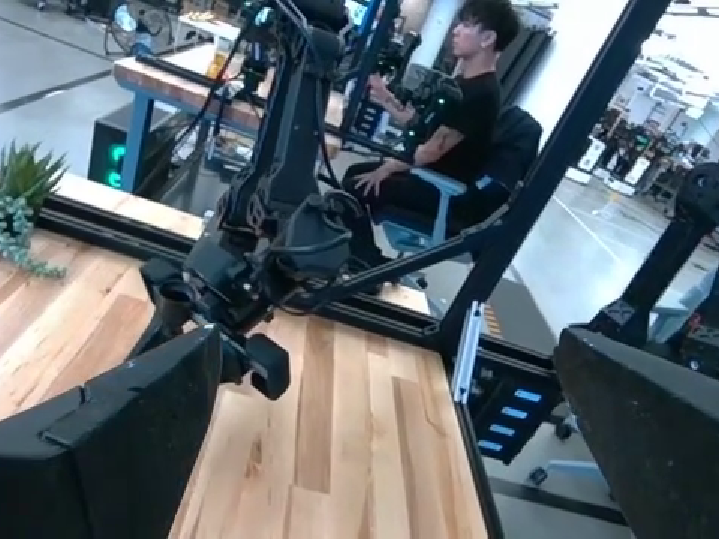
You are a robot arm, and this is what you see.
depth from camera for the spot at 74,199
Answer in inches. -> Depth: 29.5 in.
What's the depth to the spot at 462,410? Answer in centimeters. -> Approximately 71.5 cm.
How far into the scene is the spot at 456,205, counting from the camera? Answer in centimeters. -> Approximately 230.6 cm.
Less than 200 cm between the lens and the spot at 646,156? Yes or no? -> no
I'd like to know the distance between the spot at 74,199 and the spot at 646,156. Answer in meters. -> Estimated: 4.827 m.
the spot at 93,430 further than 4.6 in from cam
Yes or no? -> no
